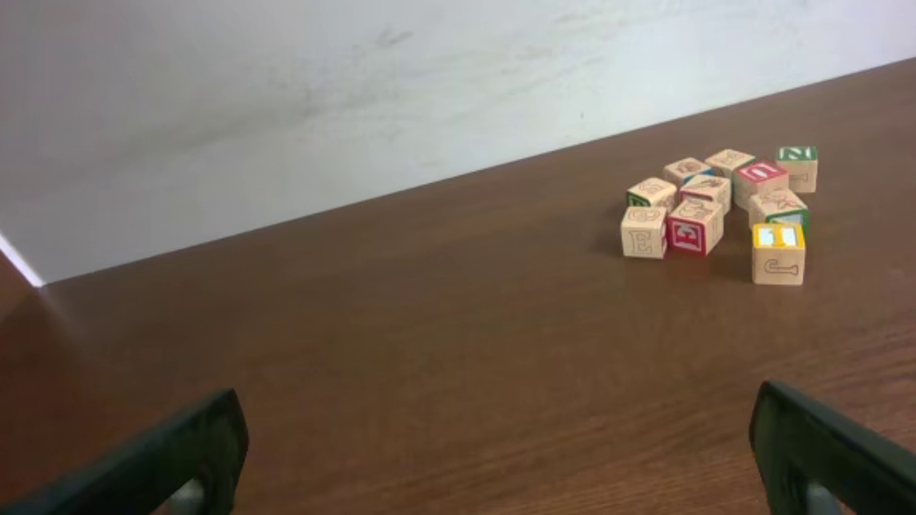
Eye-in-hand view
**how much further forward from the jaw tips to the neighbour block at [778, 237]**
23.5 centimetres.

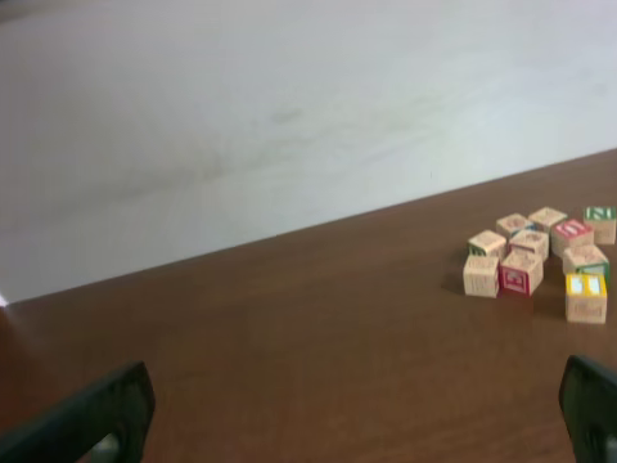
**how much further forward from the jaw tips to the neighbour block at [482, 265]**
28.6 centimetres.

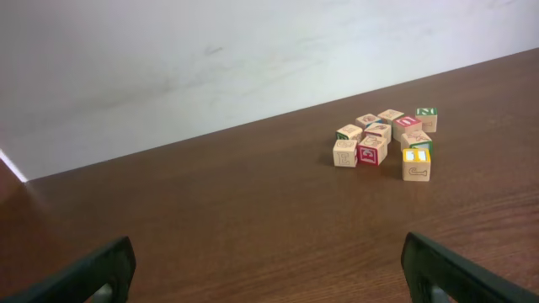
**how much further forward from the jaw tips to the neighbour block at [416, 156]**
23.5 centimetres.

